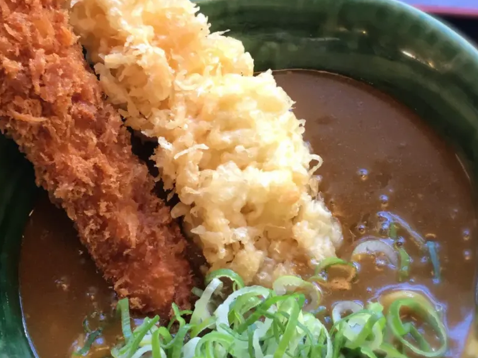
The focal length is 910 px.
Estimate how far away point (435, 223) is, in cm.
30.7
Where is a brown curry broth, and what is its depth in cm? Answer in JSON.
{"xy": [349, 187], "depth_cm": 31.9}
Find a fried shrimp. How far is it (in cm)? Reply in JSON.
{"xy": [169, 60], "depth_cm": 30.7}
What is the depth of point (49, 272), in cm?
31.4
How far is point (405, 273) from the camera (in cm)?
29.9
